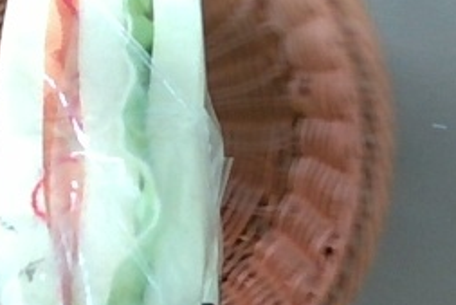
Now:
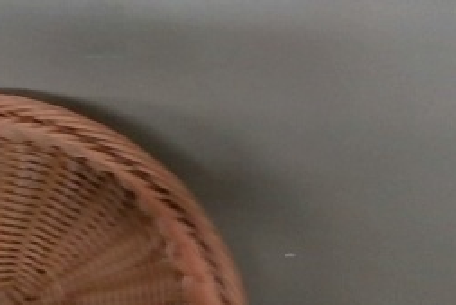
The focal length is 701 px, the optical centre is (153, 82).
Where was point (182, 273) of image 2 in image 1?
[307, 113]
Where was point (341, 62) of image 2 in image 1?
out of view
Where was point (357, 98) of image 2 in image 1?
out of view
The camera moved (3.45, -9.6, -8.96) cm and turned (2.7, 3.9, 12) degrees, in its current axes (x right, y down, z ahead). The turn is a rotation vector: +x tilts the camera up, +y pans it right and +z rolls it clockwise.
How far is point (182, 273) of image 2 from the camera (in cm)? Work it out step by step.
Same point in image 1: (307, 113)
Lens distortion: small
Without the rotation = (307, 113) rotated by (-2.7, -3.9, -12) degrees = (265, 118)
Disparity in y = 118 - 273 = -155 px
Pixels from centre = 118 - 82 = 36 px
Depth = (focal length * move down - pixels from centre * move ahead) / disparity = (701 * (-9.6) - 36 * (-8.96)) / (-155) = (-6729.6 - (-322.56)) / (-155) = -6407.04 / (-155) = 41.3 cm
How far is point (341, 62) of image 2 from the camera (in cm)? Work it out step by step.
Same point in image 1: out of view, so can't triangulate
Estimated depth ~ 41.2 cm
